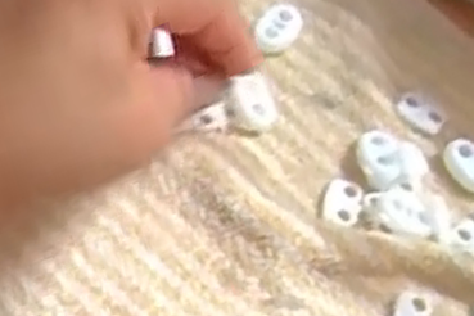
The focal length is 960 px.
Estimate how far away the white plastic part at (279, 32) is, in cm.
37.1
